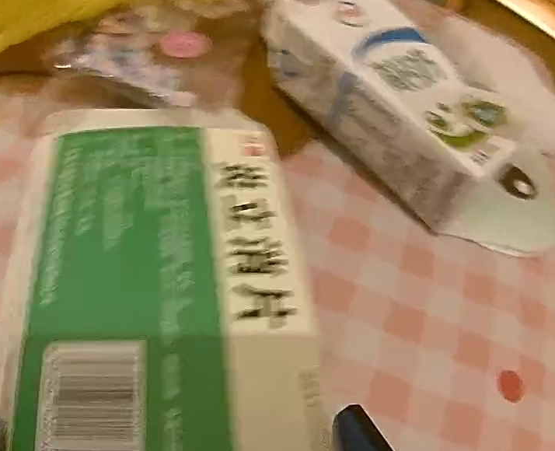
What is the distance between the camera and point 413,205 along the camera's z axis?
19.8cm

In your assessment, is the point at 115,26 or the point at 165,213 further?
the point at 115,26

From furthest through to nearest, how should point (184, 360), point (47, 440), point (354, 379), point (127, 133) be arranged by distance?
point (127, 133) > point (354, 379) > point (184, 360) > point (47, 440)

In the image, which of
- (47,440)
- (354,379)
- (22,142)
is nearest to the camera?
(47,440)

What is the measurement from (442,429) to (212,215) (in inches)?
4.02

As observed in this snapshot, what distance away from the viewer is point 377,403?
14.3cm

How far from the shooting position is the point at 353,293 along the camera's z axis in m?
0.169

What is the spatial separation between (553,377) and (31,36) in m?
0.276

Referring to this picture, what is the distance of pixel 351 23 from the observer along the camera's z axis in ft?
0.661

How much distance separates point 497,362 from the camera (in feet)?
0.532

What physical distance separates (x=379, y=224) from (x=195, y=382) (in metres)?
0.111

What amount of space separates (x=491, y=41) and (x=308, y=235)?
22.7cm

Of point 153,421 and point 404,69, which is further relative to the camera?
point 404,69

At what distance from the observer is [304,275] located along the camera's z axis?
0.142m

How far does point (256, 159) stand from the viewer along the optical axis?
6.79 inches

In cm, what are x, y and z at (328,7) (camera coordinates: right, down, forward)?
(2.7, -9.9, 20.3)

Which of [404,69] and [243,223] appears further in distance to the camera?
[404,69]

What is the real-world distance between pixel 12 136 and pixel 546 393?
25.3 centimetres

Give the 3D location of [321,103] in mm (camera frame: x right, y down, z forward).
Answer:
(21, -54, 208)

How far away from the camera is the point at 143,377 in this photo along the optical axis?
0.110m

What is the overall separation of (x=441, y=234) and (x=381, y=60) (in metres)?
0.077

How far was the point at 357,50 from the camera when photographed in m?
0.193

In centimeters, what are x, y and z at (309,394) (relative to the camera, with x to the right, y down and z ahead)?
(0.9, 4.2, 11.7)
